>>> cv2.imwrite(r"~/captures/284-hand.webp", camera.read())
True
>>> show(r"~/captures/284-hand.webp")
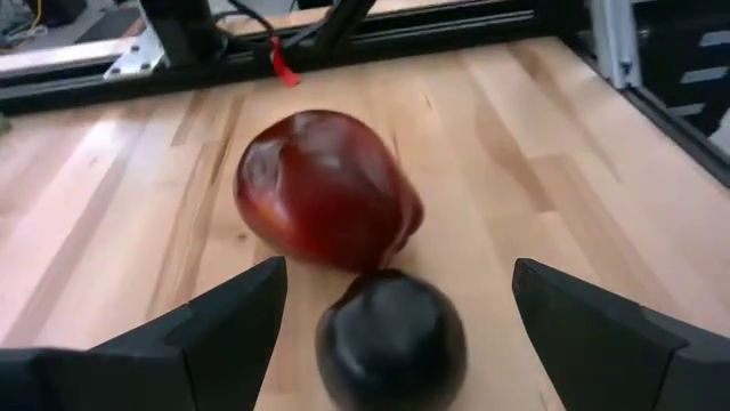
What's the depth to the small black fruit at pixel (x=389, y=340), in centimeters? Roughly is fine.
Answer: It's roughly 13 cm from the lens.
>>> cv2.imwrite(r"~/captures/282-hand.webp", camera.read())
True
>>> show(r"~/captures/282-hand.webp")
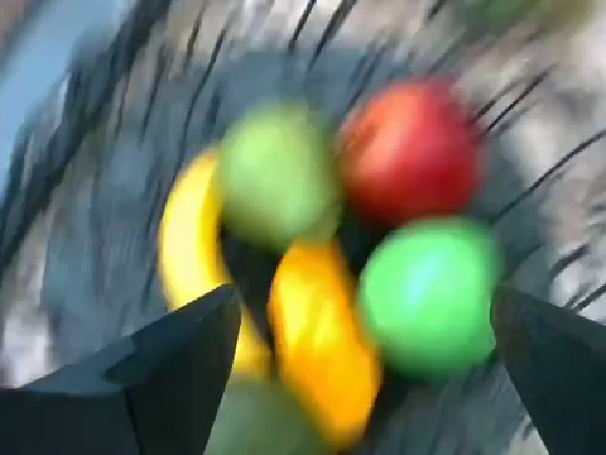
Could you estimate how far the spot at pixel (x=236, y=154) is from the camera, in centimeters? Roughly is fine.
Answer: 22 cm from the camera.
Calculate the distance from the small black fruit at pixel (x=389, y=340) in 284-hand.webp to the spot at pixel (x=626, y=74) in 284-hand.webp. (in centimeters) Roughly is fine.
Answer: About 30 cm, straight-line.
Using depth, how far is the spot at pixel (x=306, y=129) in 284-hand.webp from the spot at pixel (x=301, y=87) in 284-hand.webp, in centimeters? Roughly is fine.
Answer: Looks like 19 cm.
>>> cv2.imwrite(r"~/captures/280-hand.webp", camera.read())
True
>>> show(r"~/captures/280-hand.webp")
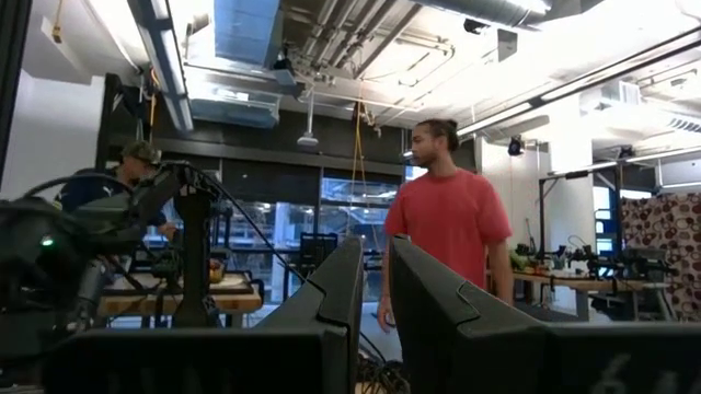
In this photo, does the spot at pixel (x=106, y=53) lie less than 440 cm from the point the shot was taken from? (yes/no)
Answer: yes
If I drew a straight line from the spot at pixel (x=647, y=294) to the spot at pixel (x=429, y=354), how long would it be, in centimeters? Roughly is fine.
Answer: Looks like 384 cm.
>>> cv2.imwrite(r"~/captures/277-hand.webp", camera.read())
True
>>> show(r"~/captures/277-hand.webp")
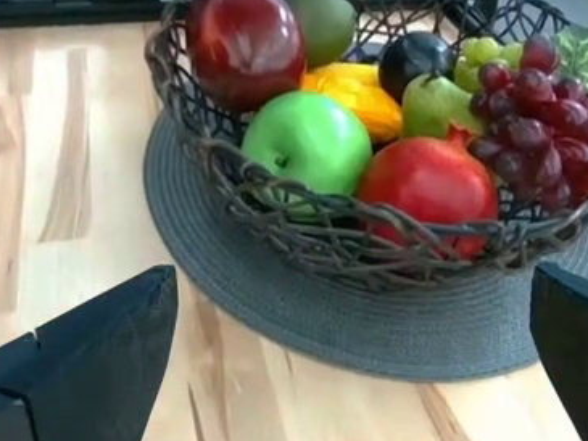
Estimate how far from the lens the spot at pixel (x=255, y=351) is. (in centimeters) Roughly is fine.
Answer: The depth is 30 cm.
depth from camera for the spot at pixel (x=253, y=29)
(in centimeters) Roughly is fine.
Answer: The depth is 31 cm.
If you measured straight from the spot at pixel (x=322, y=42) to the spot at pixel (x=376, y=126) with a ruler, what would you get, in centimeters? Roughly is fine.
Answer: 8 cm
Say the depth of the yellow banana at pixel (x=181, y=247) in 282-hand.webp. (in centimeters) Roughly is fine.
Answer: It's roughly 24 cm from the lens.
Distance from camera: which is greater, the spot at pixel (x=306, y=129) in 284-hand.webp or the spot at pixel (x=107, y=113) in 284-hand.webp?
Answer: It would be the spot at pixel (x=107, y=113) in 284-hand.webp.
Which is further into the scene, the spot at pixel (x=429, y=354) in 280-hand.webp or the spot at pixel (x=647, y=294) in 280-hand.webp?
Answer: The spot at pixel (x=647, y=294) in 280-hand.webp is farther.
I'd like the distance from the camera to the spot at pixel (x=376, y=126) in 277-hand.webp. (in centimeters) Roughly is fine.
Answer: Around 37 cm.
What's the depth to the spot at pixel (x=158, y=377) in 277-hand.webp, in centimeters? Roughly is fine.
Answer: Maybe 10 cm.
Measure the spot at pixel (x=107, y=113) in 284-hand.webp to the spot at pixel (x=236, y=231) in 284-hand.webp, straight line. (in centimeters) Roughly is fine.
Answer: The distance is about 23 cm.
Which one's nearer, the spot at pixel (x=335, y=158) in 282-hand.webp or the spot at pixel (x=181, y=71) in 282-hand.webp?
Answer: The spot at pixel (x=335, y=158) in 282-hand.webp is nearer the lens.
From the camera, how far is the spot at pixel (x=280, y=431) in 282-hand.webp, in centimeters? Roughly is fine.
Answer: Looks like 19 cm.
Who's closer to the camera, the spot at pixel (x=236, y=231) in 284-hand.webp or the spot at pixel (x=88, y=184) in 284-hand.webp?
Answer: Closer: the spot at pixel (x=236, y=231) in 284-hand.webp
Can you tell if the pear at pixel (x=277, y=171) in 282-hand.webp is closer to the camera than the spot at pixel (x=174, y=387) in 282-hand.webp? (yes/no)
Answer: no
